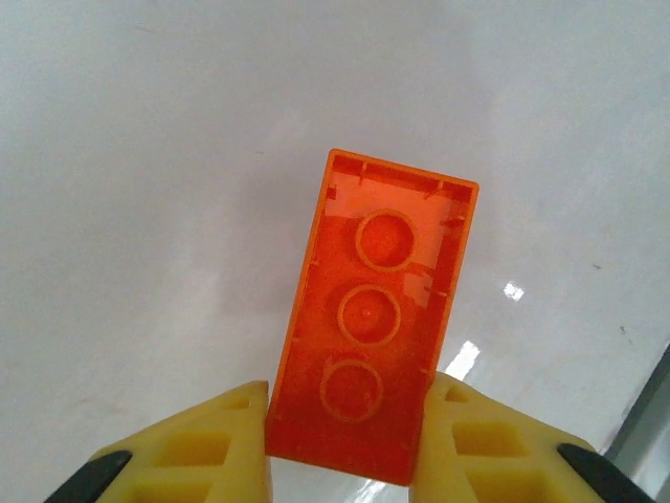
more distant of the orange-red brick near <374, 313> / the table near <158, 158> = The table
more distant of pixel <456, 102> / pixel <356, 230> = Pixel <456, 102>
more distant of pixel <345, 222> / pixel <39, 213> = Pixel <39, 213>
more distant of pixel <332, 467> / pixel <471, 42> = Pixel <471, 42>
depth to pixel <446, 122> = 144 millimetres
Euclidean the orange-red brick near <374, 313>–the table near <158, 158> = 95 millimetres
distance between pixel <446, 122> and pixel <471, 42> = 32 millimetres
